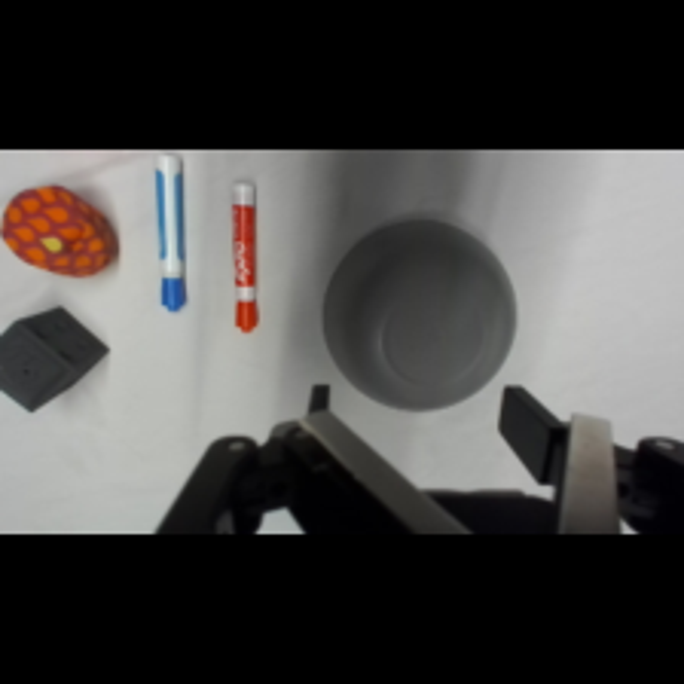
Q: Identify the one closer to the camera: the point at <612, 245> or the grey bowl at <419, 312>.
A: The grey bowl.
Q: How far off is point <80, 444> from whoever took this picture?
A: Approx. 36.5 centimeters.
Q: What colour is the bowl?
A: Dark grey
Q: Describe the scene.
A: A robot gripper is open above a pale surface, with a round container in front of it. Two markers, a patterned rounded object and a dark blocky object lie off to the left. Nothing is held between the fingers.
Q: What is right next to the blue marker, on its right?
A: A second marker lies just to the right of the blue one.
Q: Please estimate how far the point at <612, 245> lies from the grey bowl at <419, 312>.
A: Approx. 20.7 centimeters.
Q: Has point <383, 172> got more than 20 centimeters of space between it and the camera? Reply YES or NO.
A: YES.
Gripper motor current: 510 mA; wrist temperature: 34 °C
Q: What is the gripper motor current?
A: 510 mA
